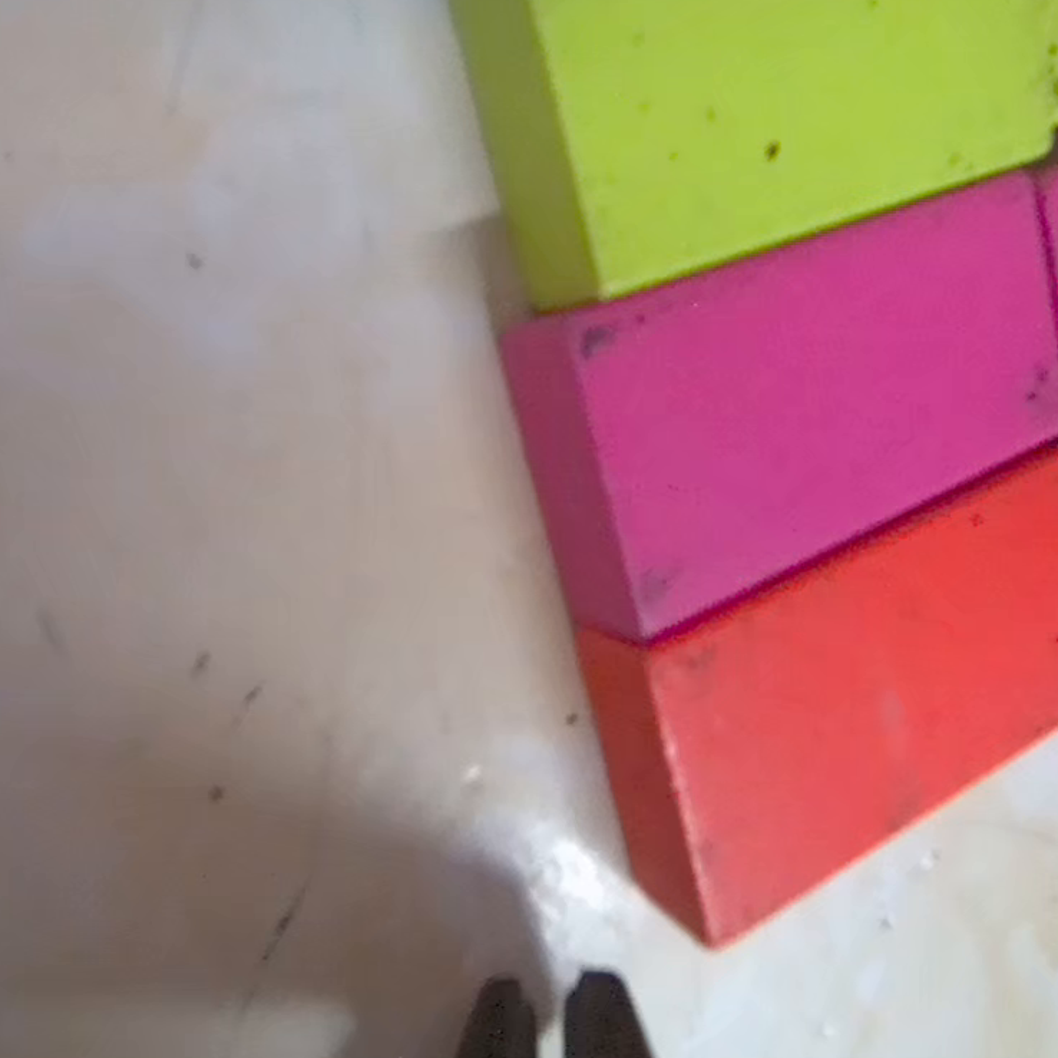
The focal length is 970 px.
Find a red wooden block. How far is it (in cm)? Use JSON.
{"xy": [849, 694], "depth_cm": 9.8}
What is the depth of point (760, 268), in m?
0.090
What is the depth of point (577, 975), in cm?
10.2
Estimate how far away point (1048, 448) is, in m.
0.113
